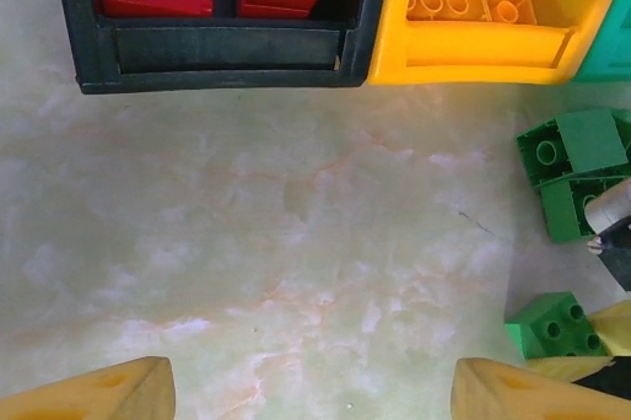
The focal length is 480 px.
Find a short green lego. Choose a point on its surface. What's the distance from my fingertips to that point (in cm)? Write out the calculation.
Where the fingertips would meet: pixel (312, 351), depth ≈ 9.5 cm
Short green lego: pixel (550, 327), depth ≈ 23.1 cm
Ahead = object depth − fingertip depth = 23.1 − 9.5 = 13.6 cm
Right of the fingertips ≈ 11.6 cm
Down from the fingertips ≈ 3.1 cm
Straight-line distance = √(ahead² + right² + down²) = √(13.6² + 11.6² + 3.1²) = 18.1 cm
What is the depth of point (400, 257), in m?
0.237
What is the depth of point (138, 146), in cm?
21.2
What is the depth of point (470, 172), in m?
0.260
